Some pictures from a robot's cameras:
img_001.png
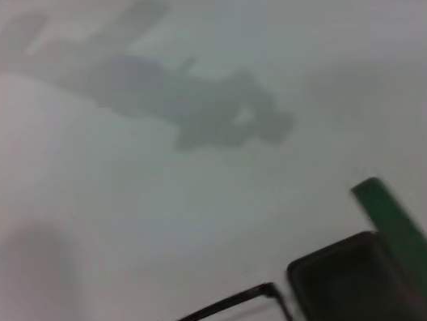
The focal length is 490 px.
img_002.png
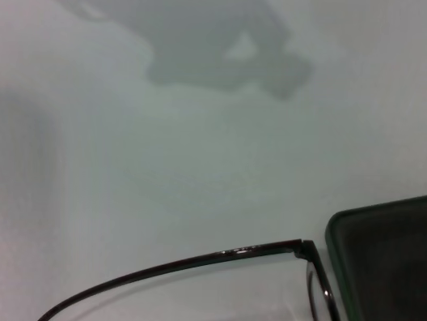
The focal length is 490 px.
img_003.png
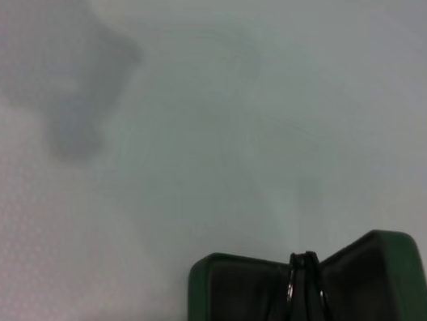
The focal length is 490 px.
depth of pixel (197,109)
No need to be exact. 25 cm
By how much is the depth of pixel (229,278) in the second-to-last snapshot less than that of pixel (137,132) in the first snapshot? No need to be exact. 17 cm
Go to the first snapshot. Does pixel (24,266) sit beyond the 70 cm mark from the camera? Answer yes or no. no
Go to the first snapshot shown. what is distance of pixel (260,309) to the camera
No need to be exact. 29 cm
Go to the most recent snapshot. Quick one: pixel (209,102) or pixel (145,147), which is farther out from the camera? pixel (209,102)
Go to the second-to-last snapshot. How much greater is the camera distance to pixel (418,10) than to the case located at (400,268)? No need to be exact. 7 cm
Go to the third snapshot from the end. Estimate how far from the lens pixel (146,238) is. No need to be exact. 33 cm
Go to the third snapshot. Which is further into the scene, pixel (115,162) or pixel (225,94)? pixel (225,94)
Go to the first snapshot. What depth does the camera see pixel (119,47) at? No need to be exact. 47 cm
